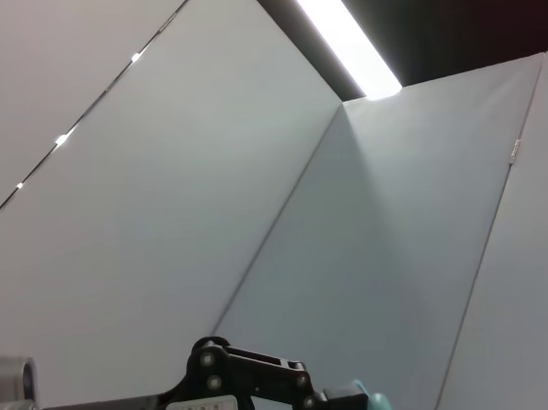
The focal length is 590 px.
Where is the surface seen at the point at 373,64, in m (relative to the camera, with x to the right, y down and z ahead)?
(0.560, -0.791, 3.314)

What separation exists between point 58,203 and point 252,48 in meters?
0.458

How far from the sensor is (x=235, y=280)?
1.002 meters

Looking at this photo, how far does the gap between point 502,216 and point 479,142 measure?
17.2 centimetres

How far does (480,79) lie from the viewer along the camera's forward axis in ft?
3.270

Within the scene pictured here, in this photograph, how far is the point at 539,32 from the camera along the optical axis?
293.4cm

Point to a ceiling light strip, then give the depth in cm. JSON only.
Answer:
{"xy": [332, 22], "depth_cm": 322.3}

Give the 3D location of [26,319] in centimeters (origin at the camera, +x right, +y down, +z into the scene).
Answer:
(-31.1, 14.5, 76.8)

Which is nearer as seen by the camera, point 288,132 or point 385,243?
point 385,243

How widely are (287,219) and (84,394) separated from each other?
0.440m

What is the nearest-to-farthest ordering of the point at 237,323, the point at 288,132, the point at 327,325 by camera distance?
the point at 327,325
the point at 237,323
the point at 288,132

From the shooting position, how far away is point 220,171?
100.0cm

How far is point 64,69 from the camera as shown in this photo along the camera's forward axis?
83.2cm

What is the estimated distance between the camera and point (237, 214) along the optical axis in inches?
40.10

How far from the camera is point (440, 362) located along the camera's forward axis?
2.162 ft

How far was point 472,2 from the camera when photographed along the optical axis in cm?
301.9

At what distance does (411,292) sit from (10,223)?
0.517 m

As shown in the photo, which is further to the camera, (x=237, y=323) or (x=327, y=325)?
(x=237, y=323)
